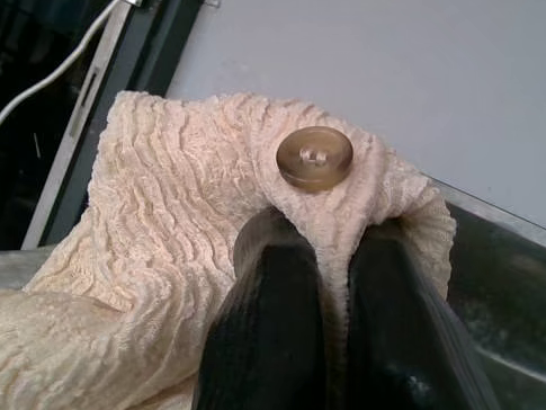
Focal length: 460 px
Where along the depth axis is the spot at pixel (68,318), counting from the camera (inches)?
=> I'd say 3.5 in.
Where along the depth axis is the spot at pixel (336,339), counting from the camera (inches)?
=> I'd say 2.7 in.
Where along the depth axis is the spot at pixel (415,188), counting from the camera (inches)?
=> I'd say 3.2 in.
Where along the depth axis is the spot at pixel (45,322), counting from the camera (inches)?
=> I'd say 3.4 in.
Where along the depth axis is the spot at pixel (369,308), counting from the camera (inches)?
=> I'd say 2.4 in.
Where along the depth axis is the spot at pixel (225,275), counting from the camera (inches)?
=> I'd say 3.8 in.
